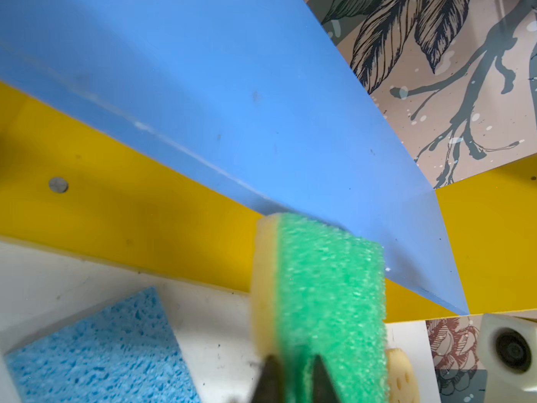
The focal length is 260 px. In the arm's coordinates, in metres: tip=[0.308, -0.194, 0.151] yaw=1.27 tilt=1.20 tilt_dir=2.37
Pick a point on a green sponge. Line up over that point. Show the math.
Green sponge: pixel (319, 311)
Spot straight below the gripper: (290, 368)
Error right in the picture ≈ 0.006 m
Error up in the picture ≈ 0.019 m
Picture right, in the arm's axes = (cos(yaw), sin(yaw)) = (cos(1.27), sin(1.27)) = (0.296, 0.955)
Picture up, in the arm's axes = (-sin(yaw), cos(yaw)) = (-0.955, 0.296)
Move = error right × picture right + error up × picture up = 0.006 × (0.296, 0.955) + 0.019 × (-0.955, 0.296) = (-0.016, 0.011) m
New position = tip + move = (0.308, -0.194) + (-0.016, 0.011) = (0.292, -0.183) m
Distance to move = √((-0.016)² + 0.011²) = 0.019 m
Lined up already (within 0.02 m)? 0.019 < 0.02, so yes
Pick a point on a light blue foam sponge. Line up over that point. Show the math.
Light blue foam sponge: pixel (108, 394)
Spot straight below the gripper: (290, 368)
Error right in the picture ≈ -0.014 m
Error up in the picture ≈ -0.010 m
Picture right, in the arm's axes = (cos(yaw), sin(yaw)) = (cos(1.27), sin(1.27)) = (0.296, 0.955)
Picture up, in the arm's axes = (-sin(yaw), cos(yaw)) = (-0.955, 0.296)
Move = error right × picture right + error up × picture up = -0.014 × (0.296, 0.955) + (-0.010) × (-0.955, 0.296) = (0.005, -0.016) m
New position = tip + move = (0.308, -0.194) + (0.005, -0.016) = (0.313, -0.210) m
Distance to move = √(0.005² + (-0.016)²) = 0.017 m
Lined up already (within 0.02 m)? 0.017 < 0.02, so yes
